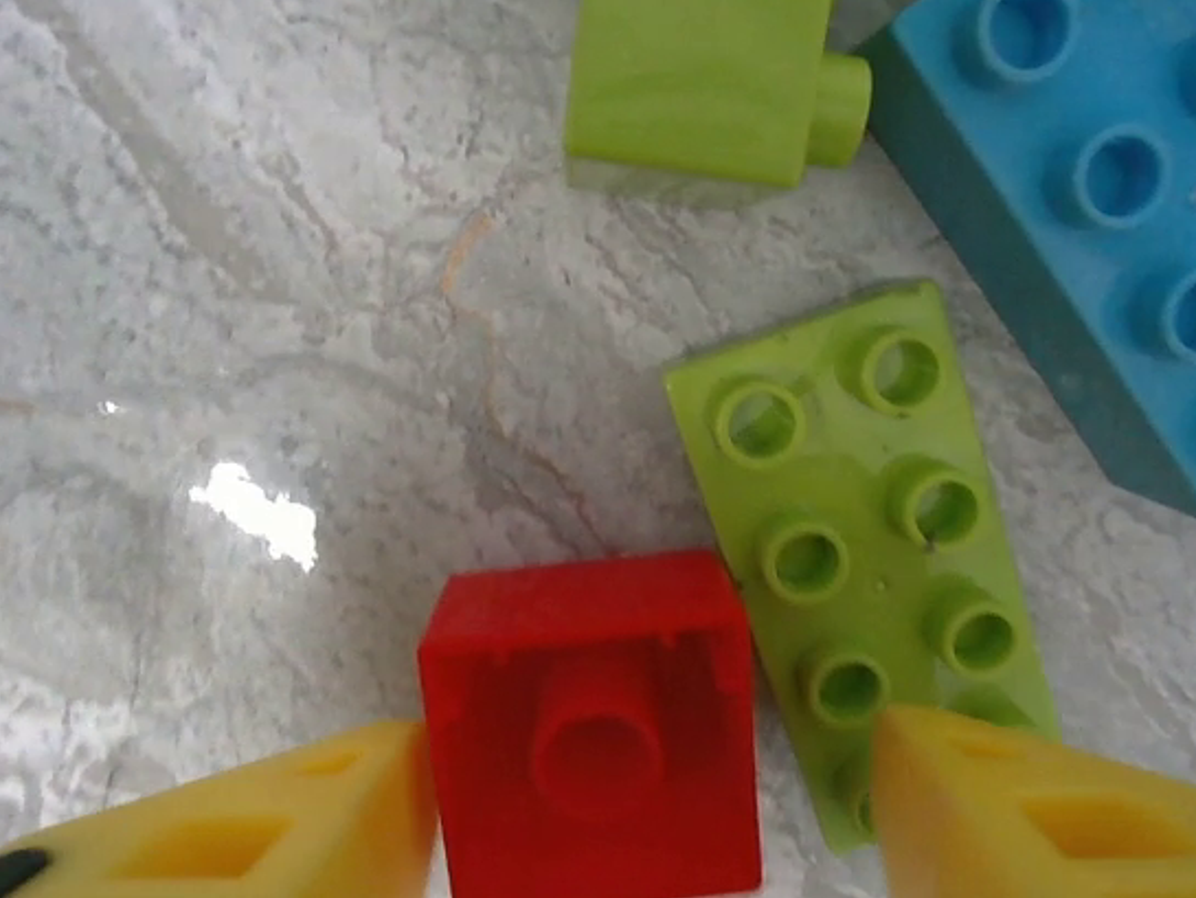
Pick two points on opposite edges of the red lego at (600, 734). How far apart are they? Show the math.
Physical size ≈ 3.2 cm
Edge pixels: (431, 755), (753, 716)
Apparent size = √((753 - 431)² + (755 - 716)²) = 324 px
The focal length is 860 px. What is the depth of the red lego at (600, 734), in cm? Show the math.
Depth = focal length · physical size / apparent size = 860 · 3.2 / 324 = 8.5 cm
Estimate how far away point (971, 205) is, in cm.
8.9
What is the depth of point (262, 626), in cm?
10.3
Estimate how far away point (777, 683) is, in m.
0.100
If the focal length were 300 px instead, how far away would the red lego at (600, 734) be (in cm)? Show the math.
Depth = focal length · physical size / apparent size = 300 · 3.2 / 324 = 3.0 cm
